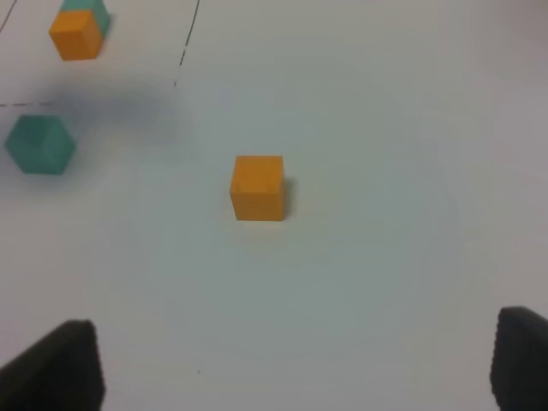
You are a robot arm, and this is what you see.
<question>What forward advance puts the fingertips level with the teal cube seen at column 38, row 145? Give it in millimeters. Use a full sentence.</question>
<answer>Measured along the approach axis, the fingertips are short of the teal cube seen at column 38, row 145 by 359 millimeters.</answer>
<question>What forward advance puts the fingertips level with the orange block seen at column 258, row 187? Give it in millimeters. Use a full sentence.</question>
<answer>Measured along the approach axis, the fingertips are short of the orange block seen at column 258, row 187 by 286 millimeters.</answer>
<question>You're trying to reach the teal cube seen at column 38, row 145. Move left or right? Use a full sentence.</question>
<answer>To center on the teal cube seen at column 38, row 145, the arm must translate left.</answer>
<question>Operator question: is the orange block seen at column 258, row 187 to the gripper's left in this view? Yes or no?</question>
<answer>yes</answer>
